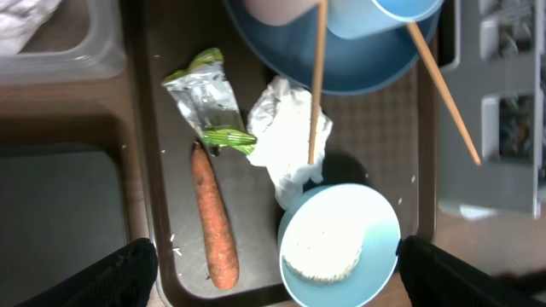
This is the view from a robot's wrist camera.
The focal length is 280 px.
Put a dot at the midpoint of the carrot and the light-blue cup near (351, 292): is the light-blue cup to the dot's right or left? right
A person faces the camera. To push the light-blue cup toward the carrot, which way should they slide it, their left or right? right
